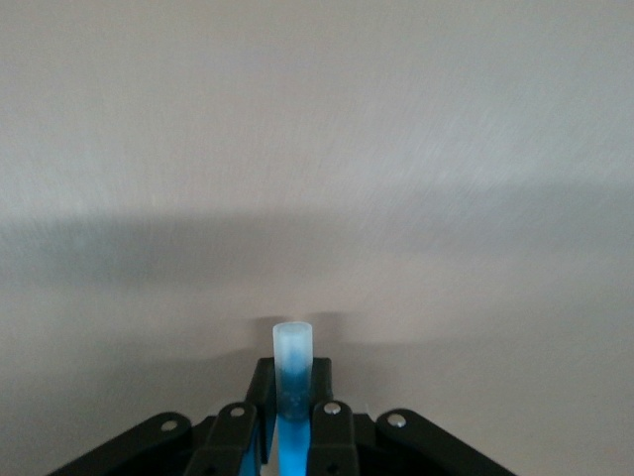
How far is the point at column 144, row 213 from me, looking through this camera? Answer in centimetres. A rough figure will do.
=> Approximately 17 centimetres.
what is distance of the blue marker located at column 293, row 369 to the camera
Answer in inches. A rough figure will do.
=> I'd estimate 6 inches.
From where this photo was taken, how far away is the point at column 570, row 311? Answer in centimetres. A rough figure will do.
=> Its depth is about 18 centimetres.
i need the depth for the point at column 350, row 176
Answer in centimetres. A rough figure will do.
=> Estimated at 17 centimetres.
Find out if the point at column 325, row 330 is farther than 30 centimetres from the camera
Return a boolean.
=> False
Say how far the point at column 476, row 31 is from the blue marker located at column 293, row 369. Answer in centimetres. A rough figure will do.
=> ~16 centimetres
